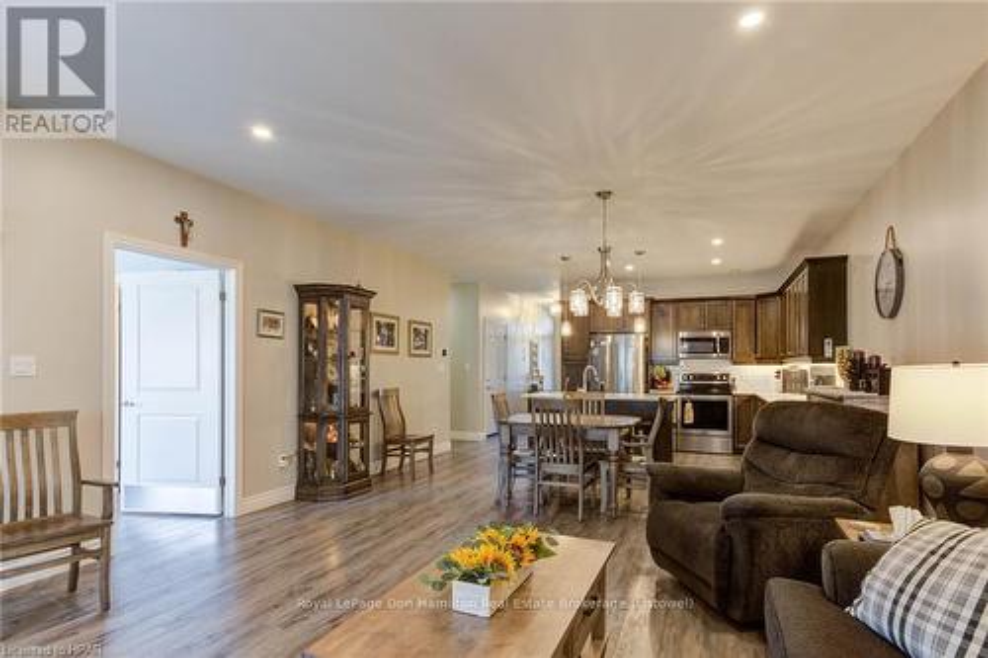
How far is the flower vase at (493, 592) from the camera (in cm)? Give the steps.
Edges: (450, 591), (530, 575)
Physical span: about 26.3 cm
Span in the image = sqrt((530 - 450)^2 + (591 - 575)^2) = 82 px
Focal length: about 560 px
Depth = focal length * physical span / span in the image = 560 * 26.3 / 82 = 179.6 cm
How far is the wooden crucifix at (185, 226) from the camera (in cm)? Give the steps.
Edges: (179, 211), (188, 246)
Physical span: about 27.1 cm
Span in the image = sqrt((188 - 179)^2 + (246 - 211)^2) = 36 px
Depth = focal length * physical span / span in the image = 560 * 27.1 / 36 = 421.6 cm
